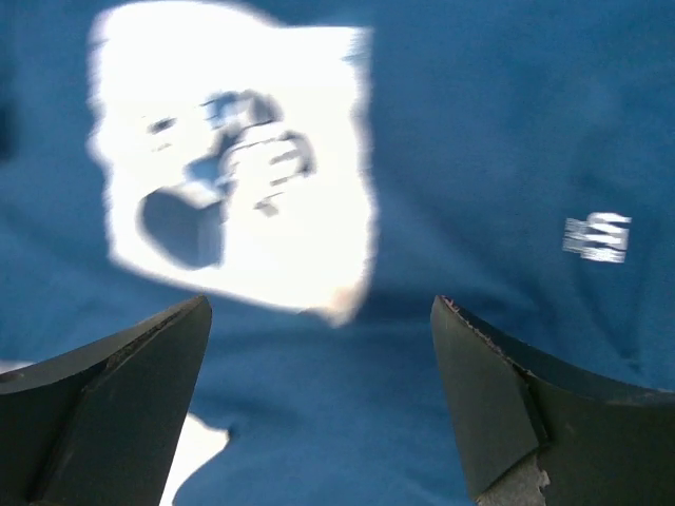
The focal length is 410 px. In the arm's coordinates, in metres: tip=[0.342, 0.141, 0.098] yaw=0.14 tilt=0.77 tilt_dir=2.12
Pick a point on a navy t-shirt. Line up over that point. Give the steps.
Navy t-shirt: at (322, 166)
Where the gripper would land: (381, 263)
Offset right in the picture ≈ -0.034 m
Offset up in the picture ≈ 0.052 m
Picture right, in the arm's axes = (cos(yaw), sin(yaw)) = (cos(0.14), sin(0.14)) = (0.990, 0.140)
Picture up, in the arm's axes = (-sin(yaw), cos(yaw)) = (-0.140, 0.990)
Move = offset right × picture right + offset up × picture up = -0.034 × (0.990, 0.140) + 0.052 × (-0.140, 0.990) = (-0.041, 0.047) m
Goal = tip + move = (0.342, 0.141) + (-0.041, 0.047) = (0.301, 0.188) m
Length of the move = √((-0.041)² + 0.047²) = 0.062 m
Already lined up (within 0.02 m)? 0.062 ≥ 0.02, so no
